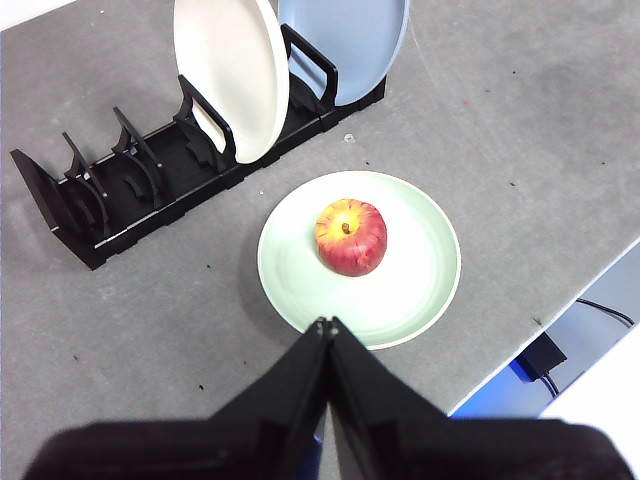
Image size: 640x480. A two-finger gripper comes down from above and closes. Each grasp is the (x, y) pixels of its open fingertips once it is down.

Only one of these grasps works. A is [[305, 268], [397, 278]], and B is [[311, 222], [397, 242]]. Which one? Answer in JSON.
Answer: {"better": "B", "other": "slips"}

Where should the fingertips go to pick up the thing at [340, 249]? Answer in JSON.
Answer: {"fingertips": [[306, 239], [396, 241]]}

